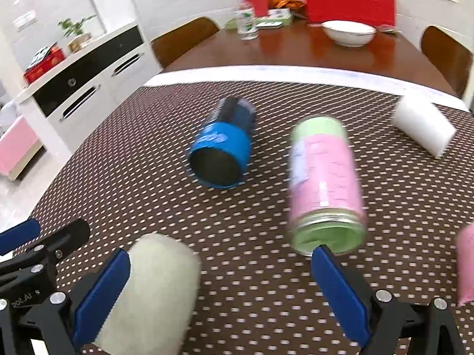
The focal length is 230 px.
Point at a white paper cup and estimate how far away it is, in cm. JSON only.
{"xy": [415, 116], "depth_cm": 21.9}
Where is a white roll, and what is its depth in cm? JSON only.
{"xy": [144, 327], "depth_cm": 13.3}
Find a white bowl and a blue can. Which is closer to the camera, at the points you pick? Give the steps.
White bowl: at (352, 34), depth ≈ 47.4 cm
Blue can: at (220, 154), depth ≈ 24.4 cm
Depths: 24.4 < 47.4
Closer: blue can
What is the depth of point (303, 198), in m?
0.179
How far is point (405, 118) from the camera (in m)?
0.234
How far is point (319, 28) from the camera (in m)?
0.688
